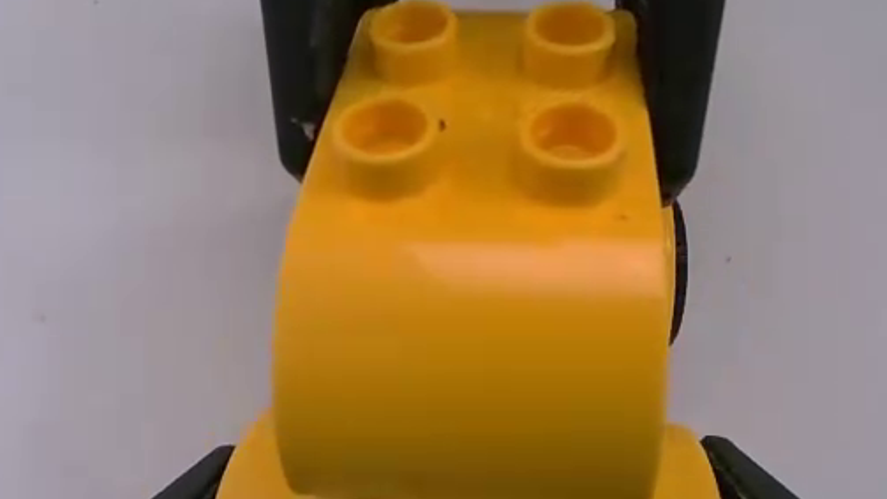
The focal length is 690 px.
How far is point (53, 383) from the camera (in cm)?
12.1
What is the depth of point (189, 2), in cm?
19.9
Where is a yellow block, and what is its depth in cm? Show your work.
Location: (473, 321)
Edges: (287, 240), (667, 266)
Size in the image = √((667 − 287)² + (266 − 240)²) = 381 px
Physical size ≈ 3.5 cm
Depth = focal length × physical size / size in the image = 690 × 3.5 / 381 = 6.3 cm
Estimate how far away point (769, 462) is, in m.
0.11
